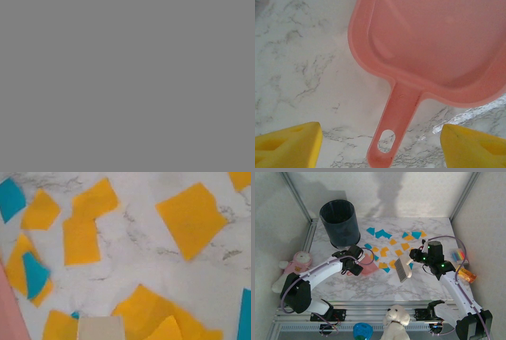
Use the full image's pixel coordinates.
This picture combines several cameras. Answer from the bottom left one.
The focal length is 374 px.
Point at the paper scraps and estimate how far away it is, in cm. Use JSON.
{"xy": [192, 219], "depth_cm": 31.2}
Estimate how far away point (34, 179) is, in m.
0.43
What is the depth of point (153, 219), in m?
0.33
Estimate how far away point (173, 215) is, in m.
0.32
